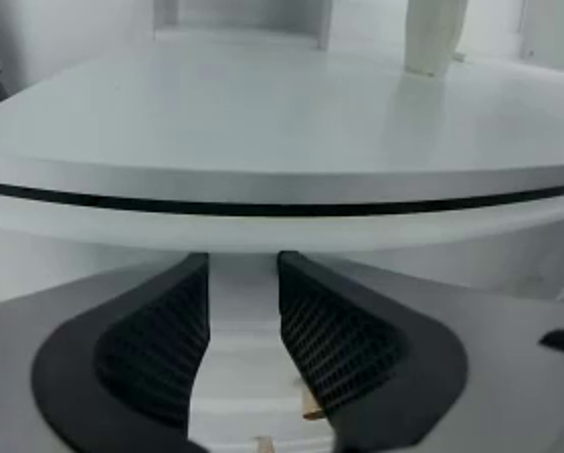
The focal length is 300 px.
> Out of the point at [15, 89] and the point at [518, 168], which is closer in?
the point at [518, 168]
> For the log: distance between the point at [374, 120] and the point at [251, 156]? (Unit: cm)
around 9.2cm
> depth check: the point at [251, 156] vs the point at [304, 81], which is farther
the point at [304, 81]
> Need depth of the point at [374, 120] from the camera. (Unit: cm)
around 17.6cm
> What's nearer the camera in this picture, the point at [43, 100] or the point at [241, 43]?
the point at [43, 100]
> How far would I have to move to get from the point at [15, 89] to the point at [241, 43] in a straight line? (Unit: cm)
around 67.6cm
